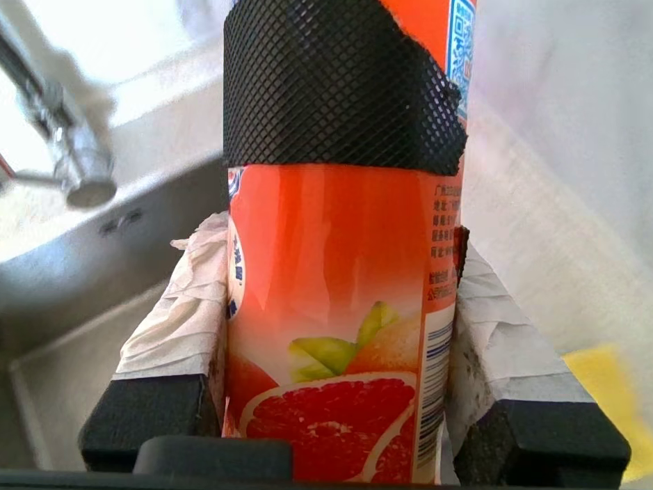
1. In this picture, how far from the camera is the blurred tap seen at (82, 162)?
~15.7 inches
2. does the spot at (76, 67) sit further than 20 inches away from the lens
no
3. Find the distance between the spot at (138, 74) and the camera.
~17.4 inches
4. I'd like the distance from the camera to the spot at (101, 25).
~15.2 inches
